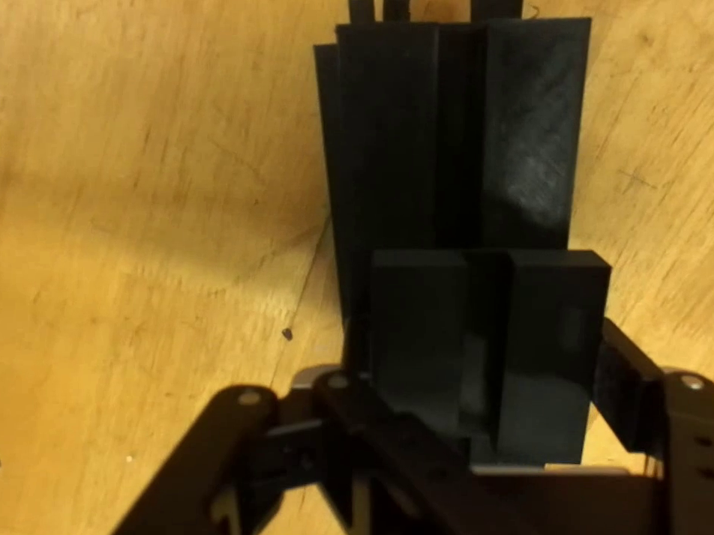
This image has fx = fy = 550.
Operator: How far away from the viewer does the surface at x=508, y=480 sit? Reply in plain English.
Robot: In this image, the depth of the surface at x=508, y=480 is roughly 7.9 centimeters.
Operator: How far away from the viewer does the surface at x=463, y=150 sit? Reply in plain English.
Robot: In this image, the depth of the surface at x=463, y=150 is roughly 15.0 centimeters.
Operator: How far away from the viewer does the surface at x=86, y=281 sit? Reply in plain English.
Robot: In this image, the depth of the surface at x=86, y=281 is roughly 24.4 centimeters.
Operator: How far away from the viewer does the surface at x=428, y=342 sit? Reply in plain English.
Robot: In this image, the depth of the surface at x=428, y=342 is roughly 14.1 centimeters.
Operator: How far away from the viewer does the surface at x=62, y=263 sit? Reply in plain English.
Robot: In this image, the depth of the surface at x=62, y=263 is roughly 24.1 centimeters.
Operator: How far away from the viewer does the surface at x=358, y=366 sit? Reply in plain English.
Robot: In this image, the depth of the surface at x=358, y=366 is roughly 13.1 centimeters.
